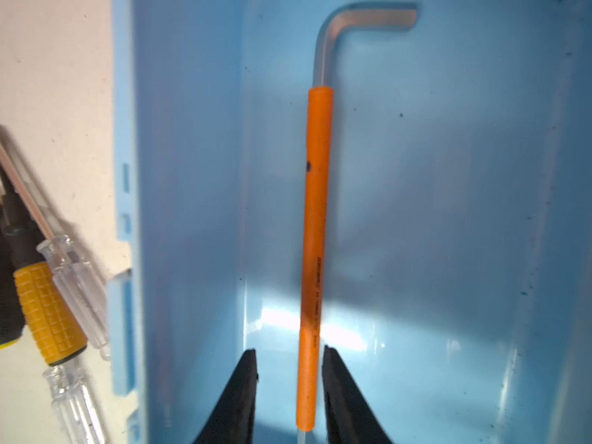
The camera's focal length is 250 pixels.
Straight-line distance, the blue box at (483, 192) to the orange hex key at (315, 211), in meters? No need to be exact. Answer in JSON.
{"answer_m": 0.08}
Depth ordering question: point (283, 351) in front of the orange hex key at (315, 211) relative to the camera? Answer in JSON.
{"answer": false}
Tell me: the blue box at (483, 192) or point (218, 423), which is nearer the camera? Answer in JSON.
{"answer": "point (218, 423)"}
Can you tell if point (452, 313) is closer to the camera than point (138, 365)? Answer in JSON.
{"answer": false}
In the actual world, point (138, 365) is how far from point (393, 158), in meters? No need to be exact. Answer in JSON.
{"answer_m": 0.12}
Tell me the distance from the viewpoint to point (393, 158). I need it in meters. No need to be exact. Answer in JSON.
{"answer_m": 0.12}
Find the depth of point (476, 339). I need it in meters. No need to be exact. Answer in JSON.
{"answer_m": 0.12}
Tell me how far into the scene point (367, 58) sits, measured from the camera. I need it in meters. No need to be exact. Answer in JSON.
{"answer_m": 0.11}
